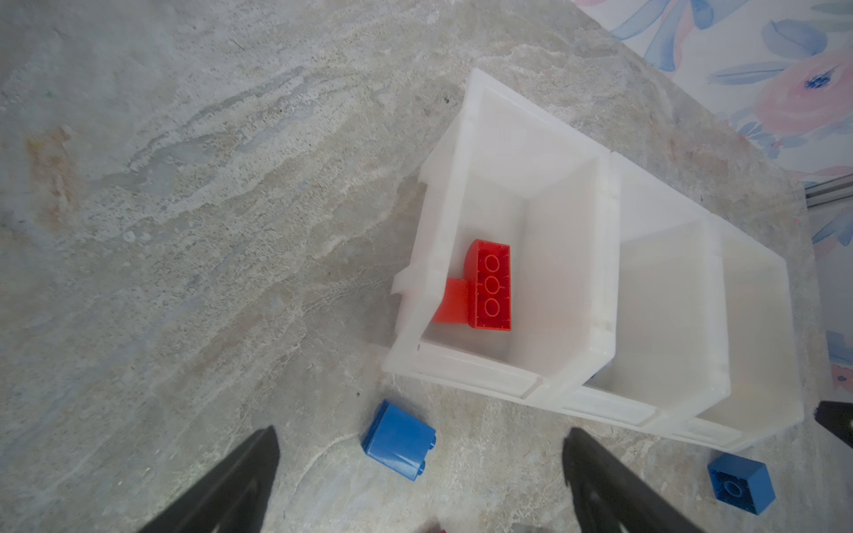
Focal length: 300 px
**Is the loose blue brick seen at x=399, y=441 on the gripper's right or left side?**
left

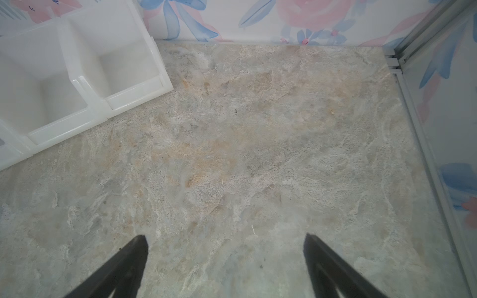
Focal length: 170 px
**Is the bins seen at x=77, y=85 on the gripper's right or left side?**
left

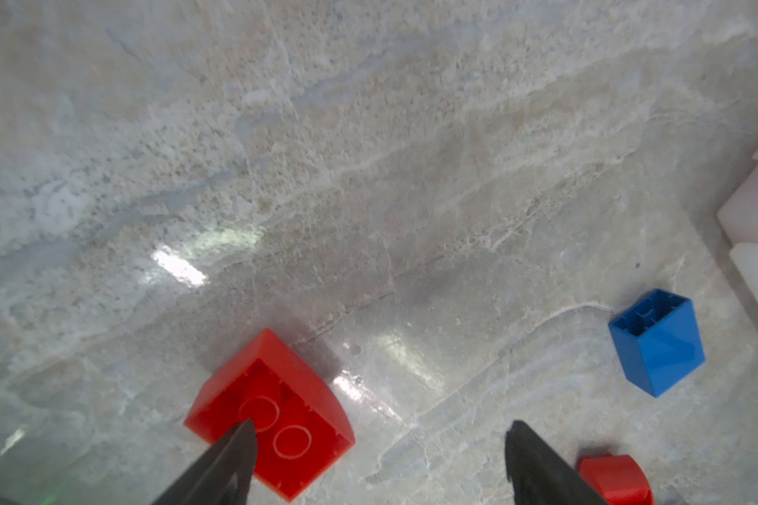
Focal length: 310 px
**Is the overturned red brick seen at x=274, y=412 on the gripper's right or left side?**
left

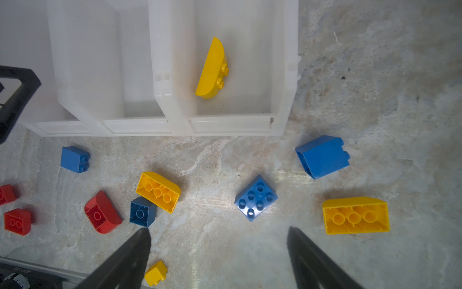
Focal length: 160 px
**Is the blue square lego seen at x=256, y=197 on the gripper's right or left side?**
right

